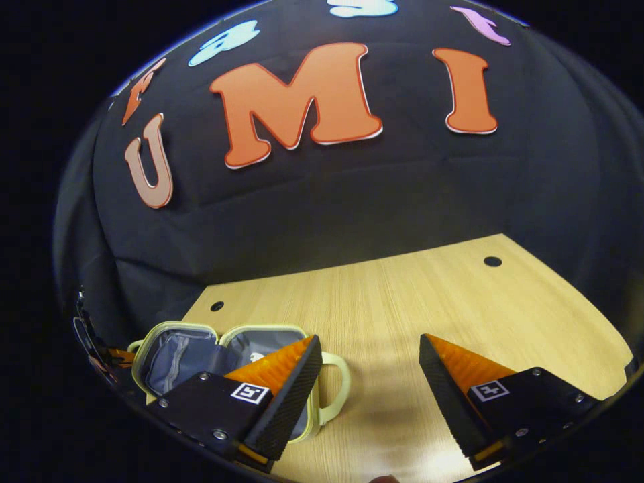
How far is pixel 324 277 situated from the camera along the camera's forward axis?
23.57 inches

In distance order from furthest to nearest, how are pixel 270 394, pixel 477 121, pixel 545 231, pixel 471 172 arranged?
pixel 545 231, pixel 471 172, pixel 477 121, pixel 270 394

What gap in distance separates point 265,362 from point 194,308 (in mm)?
662

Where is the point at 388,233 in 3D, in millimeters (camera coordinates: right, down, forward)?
(174, -26, 542)

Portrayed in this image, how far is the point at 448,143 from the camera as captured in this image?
0.38m

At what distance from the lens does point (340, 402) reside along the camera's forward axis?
248 millimetres

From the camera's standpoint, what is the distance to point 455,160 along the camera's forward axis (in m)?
0.40

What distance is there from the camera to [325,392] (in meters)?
0.27

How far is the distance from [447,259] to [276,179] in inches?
19.78

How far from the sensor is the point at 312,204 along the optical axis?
502 millimetres

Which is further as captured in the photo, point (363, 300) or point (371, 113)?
point (363, 300)

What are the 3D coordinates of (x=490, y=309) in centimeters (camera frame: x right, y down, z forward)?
(33.8, 16.1, 31.9)

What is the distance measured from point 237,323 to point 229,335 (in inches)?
5.55

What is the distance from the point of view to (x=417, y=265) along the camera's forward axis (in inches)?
20.95

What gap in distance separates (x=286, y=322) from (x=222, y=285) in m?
0.35

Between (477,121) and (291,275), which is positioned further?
(291,275)

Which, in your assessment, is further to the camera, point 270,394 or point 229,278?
point 229,278

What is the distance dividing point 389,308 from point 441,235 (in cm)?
29.1

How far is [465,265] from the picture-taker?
1.548ft

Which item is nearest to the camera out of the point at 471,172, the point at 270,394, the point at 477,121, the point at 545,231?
the point at 270,394

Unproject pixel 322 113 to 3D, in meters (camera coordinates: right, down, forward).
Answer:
(-0.015, -0.298, 0.373)

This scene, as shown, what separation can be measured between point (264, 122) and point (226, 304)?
1.831 feet

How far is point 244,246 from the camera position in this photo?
1.930 ft
